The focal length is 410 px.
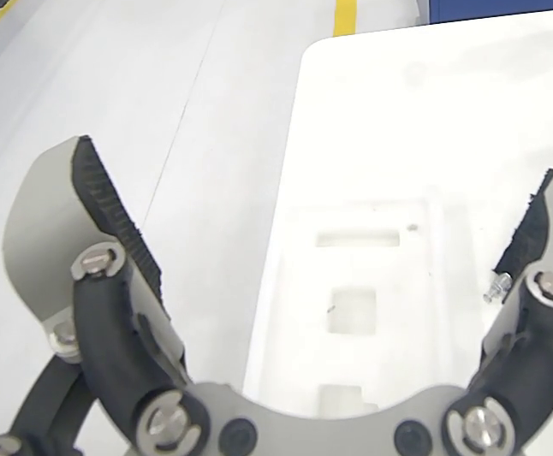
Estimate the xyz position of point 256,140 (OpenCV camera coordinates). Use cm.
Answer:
(-7.3, -30.7, 144.9)

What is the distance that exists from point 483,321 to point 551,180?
1.200 feet

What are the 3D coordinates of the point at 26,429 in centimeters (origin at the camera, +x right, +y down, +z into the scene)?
(-4.5, 3.6, 8.4)

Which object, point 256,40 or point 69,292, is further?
point 256,40

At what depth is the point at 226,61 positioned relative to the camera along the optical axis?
1.730m

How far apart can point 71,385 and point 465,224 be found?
468 millimetres

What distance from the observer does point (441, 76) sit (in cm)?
58.7

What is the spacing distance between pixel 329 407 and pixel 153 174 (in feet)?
4.189

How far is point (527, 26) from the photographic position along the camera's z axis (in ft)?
1.895

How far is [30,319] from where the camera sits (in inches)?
55.14

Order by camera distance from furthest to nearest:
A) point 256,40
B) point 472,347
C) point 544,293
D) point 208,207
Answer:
point 256,40 > point 208,207 > point 472,347 > point 544,293

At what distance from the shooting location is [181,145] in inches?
61.40

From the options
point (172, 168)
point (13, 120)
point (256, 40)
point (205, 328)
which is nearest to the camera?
point (205, 328)

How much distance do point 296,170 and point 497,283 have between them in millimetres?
297

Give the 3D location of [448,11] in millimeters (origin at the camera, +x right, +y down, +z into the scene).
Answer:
(531, -665, 1127)

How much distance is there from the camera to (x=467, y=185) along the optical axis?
1.629 feet

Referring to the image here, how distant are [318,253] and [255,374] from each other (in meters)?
0.140

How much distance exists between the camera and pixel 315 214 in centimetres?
51.1

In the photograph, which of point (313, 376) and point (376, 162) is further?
point (376, 162)

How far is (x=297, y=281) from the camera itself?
0.474 meters

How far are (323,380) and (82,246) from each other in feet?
1.190

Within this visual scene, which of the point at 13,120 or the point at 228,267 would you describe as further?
the point at 13,120

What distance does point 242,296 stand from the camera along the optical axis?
1.194m
